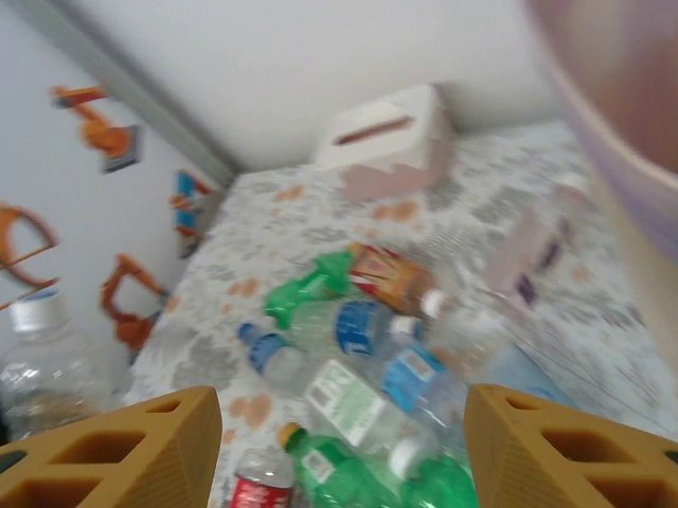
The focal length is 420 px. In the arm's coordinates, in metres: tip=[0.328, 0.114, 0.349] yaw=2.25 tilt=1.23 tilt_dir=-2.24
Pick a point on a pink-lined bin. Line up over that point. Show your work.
Pink-lined bin: pixel (625, 95)
Going straight down, the gripper lands: below the image
Gap right in the image ≈ 0.126 m
Gap up in the image ≈ 0.195 m
Image right, in the arm's axes = (cos(yaw), sin(yaw)) = (cos(2.25), sin(2.25)) = (-0.628, 0.778)
Image up, in the arm's axes = (-sin(yaw), cos(yaw)) = (-0.778, -0.628)
Move = gap right * image right + gap up * image up = 0.126 * (-0.628, 0.778) + 0.195 * (-0.778, -0.628) = (-0.231, -0.024) m
Target = tip + move = (0.328, 0.114) + (-0.231, -0.024) = (0.097, 0.090) m
Distance to move = sqrt((-0.231)^2 + (-0.024)^2) = 0.232 m
Lined up before the move (within 0.02 m)? 0.232 >= 0.02, so no
